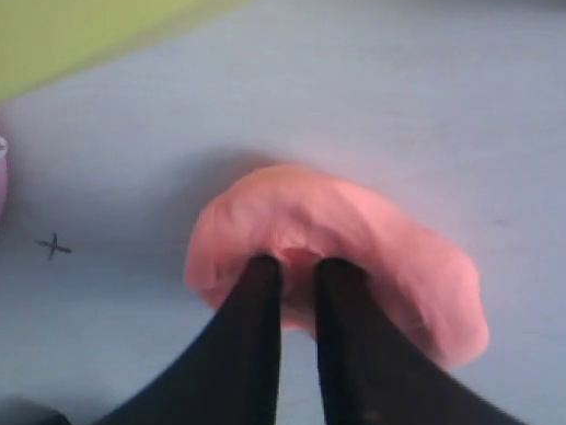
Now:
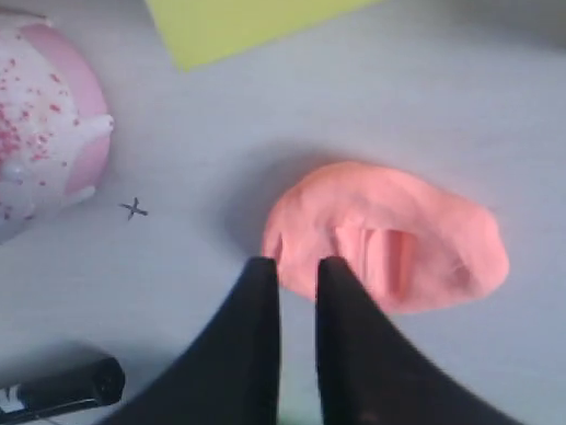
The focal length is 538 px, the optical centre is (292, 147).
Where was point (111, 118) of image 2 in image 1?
[2, 141]
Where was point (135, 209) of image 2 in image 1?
[55, 247]
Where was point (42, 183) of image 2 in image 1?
out of view
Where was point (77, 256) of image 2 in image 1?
out of view
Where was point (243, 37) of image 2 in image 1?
[72, 46]
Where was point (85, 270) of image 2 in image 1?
[11, 317]
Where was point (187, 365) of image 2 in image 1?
on the gripper
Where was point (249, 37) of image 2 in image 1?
[81, 45]
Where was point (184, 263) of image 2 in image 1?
[124, 305]
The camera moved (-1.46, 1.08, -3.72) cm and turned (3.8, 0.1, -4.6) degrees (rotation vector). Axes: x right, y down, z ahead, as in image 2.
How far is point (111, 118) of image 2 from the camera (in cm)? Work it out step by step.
In image 1: (2, 141)
Lens distortion: small
Corrected for the turn = (2, 141) rotated by (-3.8, -0.1, 4.6) degrees = (1, 153)
Shift in x = 1 − 111 = -110 px
Pixels from centre = 1 − 292 = -291 px
Depth = (focal length × move right − pixels from centre × move ahead) ÷ shift = (538 × (-1.46) − (-291) × (-3.72)) ÷ (-110) = (-785.48 − 1082.52) ÷ (-110) = -1868 ÷ (-110) = 17.0 cm
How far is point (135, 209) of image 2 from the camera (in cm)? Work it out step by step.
In image 1: (55, 247)
Lens distortion: small
Corrected for the turn = (55, 247) rotated by (-3.8, -0.1, 4.6) degrees = (42, 265)
Shift in x = 42 − 135 = -93 px
Pixels from centre = 42 − 292 = -250 px
Depth = (focal length × move right − pixels from centre × move ahead) ÷ shift = (538 × (-1.46) − (-250) × (-3.72)) ÷ (-93) = (-785.48 − 930) ÷ (-93) = -1715.48 ÷ (-93) = 18.4 cm
